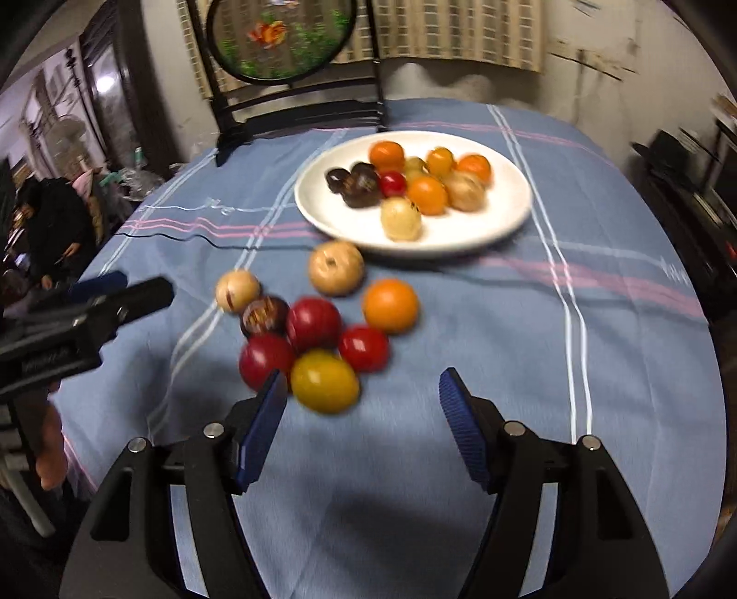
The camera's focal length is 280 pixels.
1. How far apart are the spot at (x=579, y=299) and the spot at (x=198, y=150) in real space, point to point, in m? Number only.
1.405
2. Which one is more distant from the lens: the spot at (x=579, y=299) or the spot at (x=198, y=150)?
spot at (x=198, y=150)
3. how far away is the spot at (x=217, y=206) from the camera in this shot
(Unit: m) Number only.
0.349
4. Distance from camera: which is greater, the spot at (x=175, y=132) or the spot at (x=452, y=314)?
spot at (x=175, y=132)
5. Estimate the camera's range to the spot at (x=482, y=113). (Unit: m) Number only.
0.441
